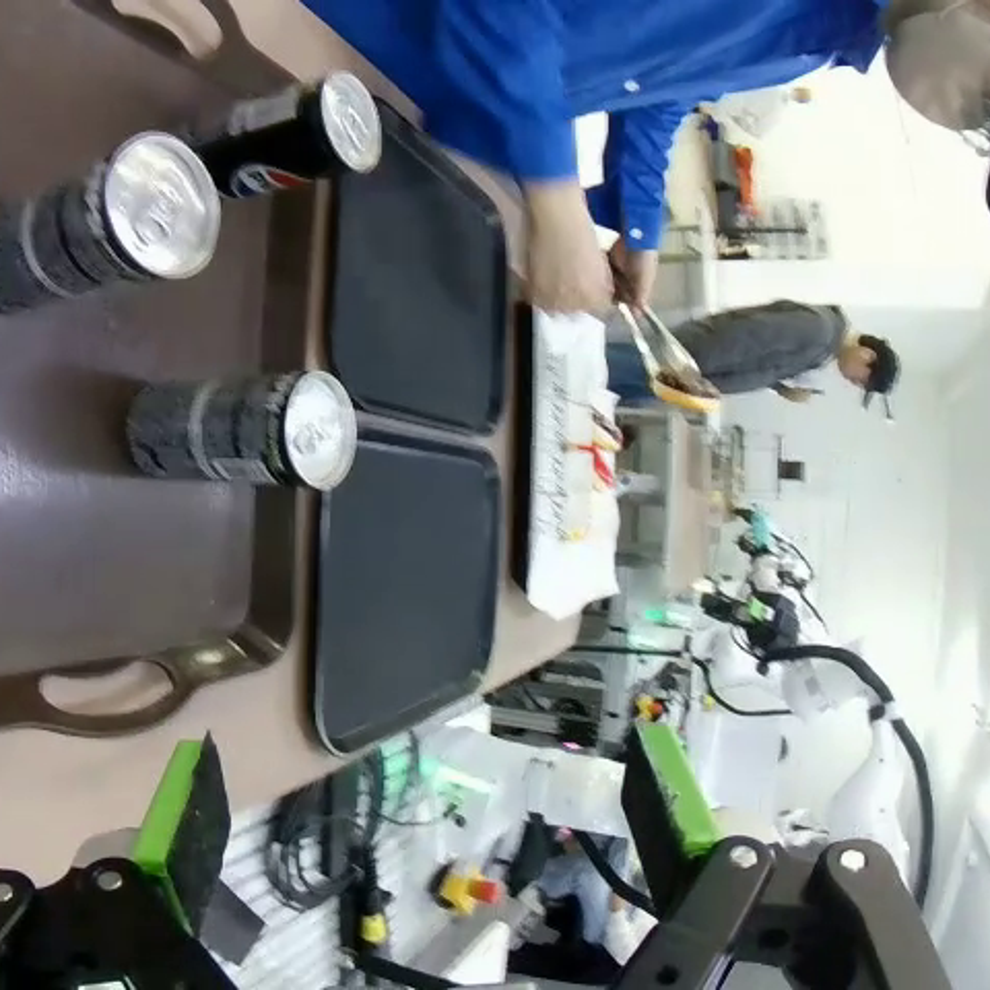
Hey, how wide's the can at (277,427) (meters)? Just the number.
0.05
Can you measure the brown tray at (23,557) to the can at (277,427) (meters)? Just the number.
0.14
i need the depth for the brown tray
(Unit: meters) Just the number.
0.33
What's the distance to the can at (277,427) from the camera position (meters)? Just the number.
0.31
